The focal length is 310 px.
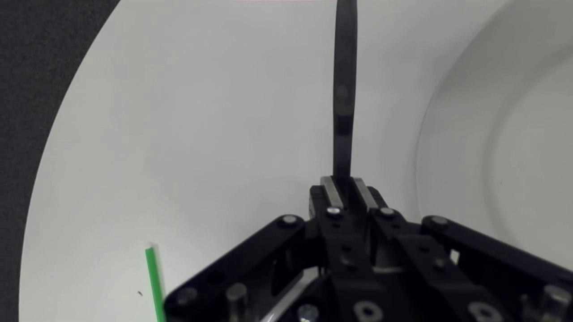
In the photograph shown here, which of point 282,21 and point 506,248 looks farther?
point 282,21

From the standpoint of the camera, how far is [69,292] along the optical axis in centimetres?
40.4

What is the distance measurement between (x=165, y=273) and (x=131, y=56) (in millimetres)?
236

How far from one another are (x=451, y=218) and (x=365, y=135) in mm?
83

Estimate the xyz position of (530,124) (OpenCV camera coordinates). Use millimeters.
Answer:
(156, -22, 193)

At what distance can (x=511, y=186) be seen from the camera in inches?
7.82

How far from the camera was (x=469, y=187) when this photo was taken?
0.670 feet

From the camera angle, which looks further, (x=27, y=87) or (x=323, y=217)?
(x=27, y=87)

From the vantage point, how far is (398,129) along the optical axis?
0.228 metres

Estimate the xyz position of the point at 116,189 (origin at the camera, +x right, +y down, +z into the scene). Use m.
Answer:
(-0.190, 0.033, 0.352)

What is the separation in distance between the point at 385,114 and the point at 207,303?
194mm

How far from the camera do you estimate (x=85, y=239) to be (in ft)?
1.253

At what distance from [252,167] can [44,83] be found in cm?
168.9

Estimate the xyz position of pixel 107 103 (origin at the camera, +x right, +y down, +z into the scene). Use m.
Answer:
(-0.198, -0.065, 0.348)

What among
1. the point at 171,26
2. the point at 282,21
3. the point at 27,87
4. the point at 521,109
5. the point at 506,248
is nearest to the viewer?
the point at 506,248

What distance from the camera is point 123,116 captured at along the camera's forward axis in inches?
13.32

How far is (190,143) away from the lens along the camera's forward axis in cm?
30.5

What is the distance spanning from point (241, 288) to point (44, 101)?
6.049 ft

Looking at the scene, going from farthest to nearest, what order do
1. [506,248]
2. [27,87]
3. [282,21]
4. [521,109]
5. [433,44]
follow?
[27,87]
[282,21]
[433,44]
[521,109]
[506,248]

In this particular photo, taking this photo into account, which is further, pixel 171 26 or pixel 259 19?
pixel 171 26

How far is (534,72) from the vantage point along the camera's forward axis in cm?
18.8

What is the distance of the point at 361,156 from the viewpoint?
0.240 m

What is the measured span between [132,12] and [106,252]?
275mm
